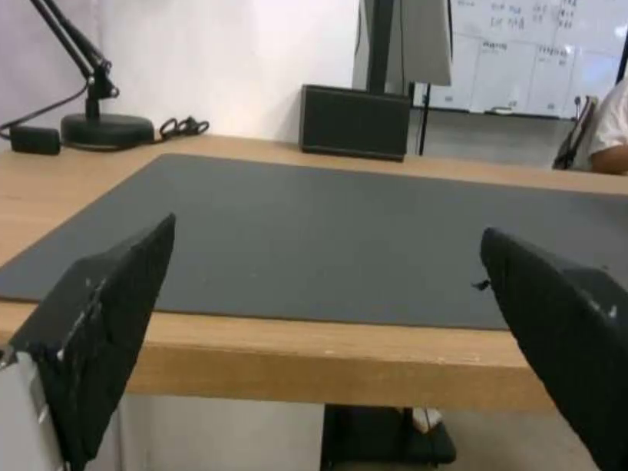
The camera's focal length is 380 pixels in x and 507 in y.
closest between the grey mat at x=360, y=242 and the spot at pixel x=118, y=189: The grey mat at x=360, y=242.
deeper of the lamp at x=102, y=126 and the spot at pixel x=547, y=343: The lamp at x=102, y=126.
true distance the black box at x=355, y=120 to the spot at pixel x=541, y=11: 2.843 meters.
